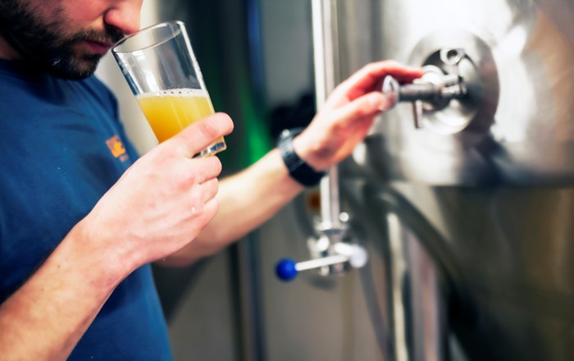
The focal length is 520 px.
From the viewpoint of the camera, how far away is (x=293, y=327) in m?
1.08

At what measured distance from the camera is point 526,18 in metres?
0.60

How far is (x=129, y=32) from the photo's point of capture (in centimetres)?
61

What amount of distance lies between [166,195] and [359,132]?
39cm

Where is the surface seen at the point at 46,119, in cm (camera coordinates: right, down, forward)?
(-29, -7, 62)

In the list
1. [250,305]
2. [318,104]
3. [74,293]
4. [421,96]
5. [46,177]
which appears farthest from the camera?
[250,305]

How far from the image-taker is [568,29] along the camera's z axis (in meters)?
0.56

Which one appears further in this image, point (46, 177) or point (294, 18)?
point (294, 18)

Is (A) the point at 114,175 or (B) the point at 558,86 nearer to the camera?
(B) the point at 558,86

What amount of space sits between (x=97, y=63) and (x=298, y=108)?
18.3 inches

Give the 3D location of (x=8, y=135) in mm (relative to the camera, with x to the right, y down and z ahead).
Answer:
(-304, -49, 566)

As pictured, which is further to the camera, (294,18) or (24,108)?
(294,18)

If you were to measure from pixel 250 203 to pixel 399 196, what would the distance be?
0.25 meters

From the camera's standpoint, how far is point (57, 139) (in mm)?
613

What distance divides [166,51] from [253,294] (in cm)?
65

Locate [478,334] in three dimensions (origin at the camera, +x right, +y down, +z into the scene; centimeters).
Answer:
(29, 23, 78)

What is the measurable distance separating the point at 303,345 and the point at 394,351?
251mm

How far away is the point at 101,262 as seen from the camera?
489 mm

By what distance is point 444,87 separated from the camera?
0.70m

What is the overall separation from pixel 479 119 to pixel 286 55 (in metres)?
0.44

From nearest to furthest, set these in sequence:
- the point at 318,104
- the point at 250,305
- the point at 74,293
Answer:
the point at 74,293
the point at 318,104
the point at 250,305

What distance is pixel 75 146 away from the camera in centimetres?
64

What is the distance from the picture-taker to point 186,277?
1.07 m
